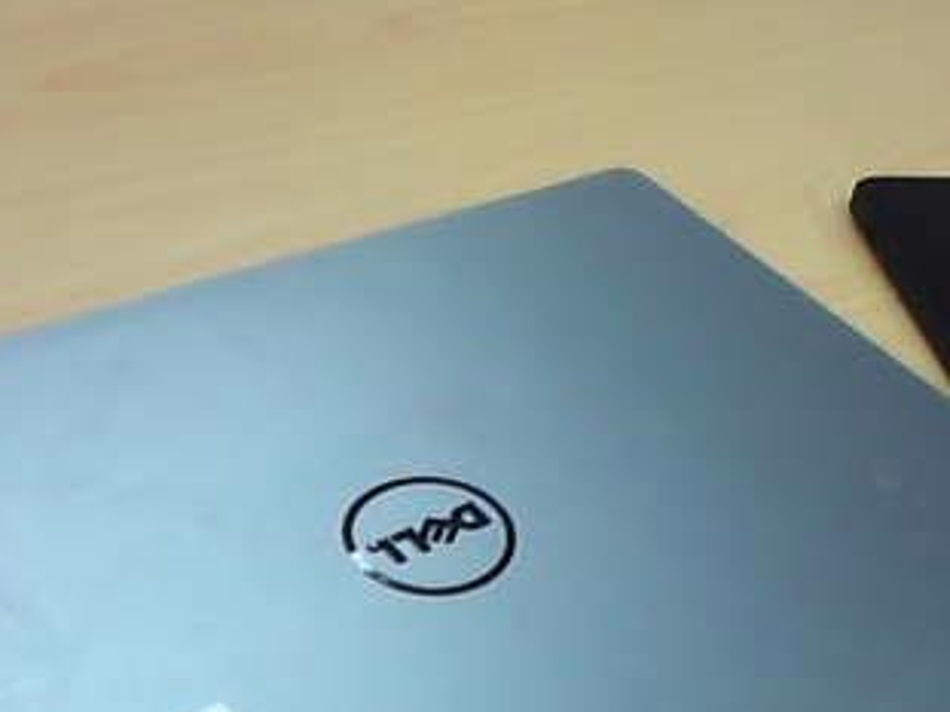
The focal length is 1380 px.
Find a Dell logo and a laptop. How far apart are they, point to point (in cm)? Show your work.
Dell logo: pixel (423, 533), depth ≈ 32.6 cm
Laptop: pixel (456, 591), depth ≈ 31.5 cm
Gap in the image plane ≈ 1.6 cm
Depth gap = 32.6 - 31.5 = 1.1 cm
Total distance = sqrt(gap in the image plane^2 + depth gap^2) = sqrt(1.6^2 + 1.1^2) = 1.9 cm
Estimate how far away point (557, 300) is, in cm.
40.6
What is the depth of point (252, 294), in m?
0.382
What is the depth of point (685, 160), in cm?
52.6
